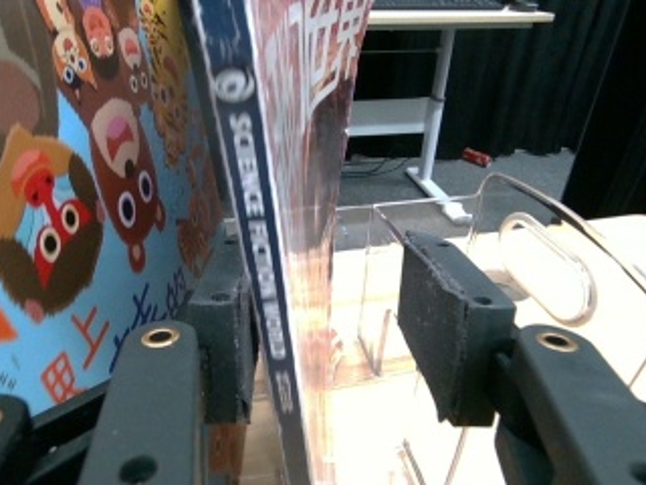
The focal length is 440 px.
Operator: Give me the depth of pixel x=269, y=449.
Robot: Approximately 0.276 m.
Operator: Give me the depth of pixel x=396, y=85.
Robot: Approximately 1.860 m.
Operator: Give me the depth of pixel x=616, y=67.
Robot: Approximately 1.185 m.
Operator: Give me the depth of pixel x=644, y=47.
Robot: Approximately 1.167 m.
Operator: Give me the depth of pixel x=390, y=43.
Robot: Approximately 1.756 m.
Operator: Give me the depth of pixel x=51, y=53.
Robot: Approximately 0.101 m.
